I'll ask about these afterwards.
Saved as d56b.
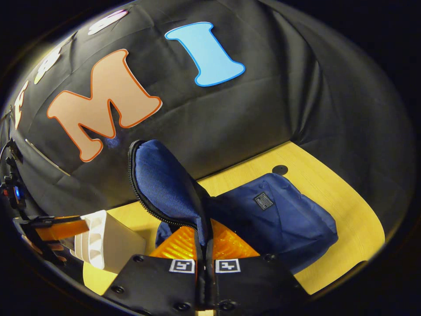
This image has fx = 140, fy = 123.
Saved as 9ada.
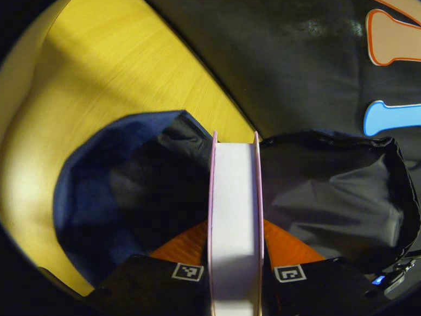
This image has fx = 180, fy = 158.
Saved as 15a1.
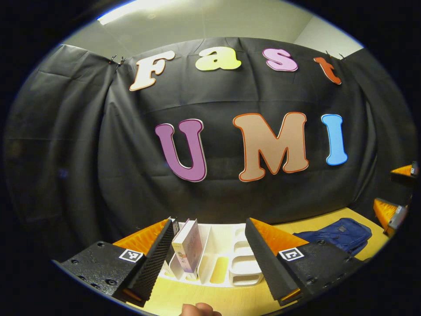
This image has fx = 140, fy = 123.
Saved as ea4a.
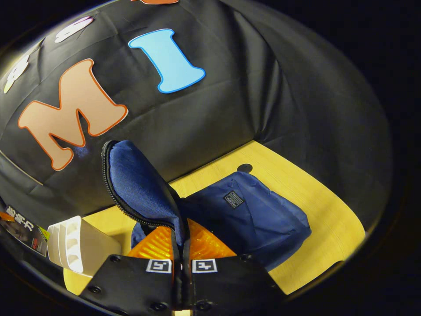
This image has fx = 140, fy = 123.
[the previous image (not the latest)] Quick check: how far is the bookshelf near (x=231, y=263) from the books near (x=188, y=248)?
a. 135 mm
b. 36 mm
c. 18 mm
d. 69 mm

a.

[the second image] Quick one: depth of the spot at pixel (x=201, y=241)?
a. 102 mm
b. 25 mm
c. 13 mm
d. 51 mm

a.

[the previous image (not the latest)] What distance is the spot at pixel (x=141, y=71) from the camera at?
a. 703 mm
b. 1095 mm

a.

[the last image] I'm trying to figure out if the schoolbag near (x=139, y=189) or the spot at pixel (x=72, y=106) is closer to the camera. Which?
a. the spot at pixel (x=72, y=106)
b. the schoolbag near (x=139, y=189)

b.

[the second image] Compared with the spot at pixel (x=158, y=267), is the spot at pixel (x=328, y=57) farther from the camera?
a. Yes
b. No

a.

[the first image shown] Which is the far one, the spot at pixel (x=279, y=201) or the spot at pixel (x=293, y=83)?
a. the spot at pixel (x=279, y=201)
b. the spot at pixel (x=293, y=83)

b.

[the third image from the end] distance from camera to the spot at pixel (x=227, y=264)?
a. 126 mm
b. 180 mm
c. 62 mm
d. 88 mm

d.

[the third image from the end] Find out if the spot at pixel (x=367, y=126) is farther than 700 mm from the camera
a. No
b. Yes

a.

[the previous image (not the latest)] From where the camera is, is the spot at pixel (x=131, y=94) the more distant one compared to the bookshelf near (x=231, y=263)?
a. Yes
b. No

a.

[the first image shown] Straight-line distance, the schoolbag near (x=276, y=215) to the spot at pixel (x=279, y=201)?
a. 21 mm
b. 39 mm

b.

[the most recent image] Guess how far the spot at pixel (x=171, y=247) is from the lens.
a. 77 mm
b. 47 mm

a.

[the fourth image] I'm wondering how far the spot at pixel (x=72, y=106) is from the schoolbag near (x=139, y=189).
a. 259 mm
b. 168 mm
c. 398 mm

c.

